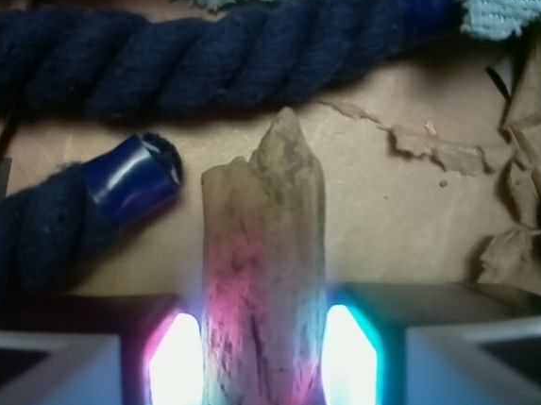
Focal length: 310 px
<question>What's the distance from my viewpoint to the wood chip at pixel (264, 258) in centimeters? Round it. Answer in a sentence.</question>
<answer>It's about 5 cm away.</answer>
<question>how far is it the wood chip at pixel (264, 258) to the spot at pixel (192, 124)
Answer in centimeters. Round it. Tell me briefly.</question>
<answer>roughly 3 cm</answer>
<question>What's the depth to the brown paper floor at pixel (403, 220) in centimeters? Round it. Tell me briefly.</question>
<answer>Around 6 cm.</answer>
